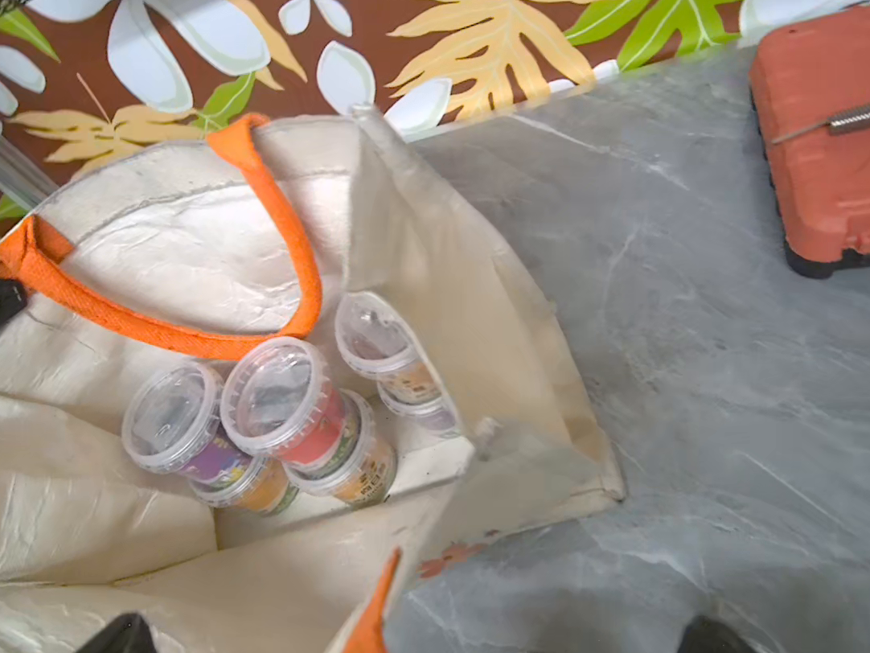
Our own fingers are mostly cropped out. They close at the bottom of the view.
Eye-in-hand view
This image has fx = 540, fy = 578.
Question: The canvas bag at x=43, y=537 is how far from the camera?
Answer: 11 in.

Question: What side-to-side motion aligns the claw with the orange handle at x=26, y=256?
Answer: Left by 8 in.

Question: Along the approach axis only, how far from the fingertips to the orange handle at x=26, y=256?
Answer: 9 in.

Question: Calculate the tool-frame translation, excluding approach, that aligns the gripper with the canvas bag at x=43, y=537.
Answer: Left by 8 in / down by 5 in.

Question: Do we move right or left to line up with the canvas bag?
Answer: Left.

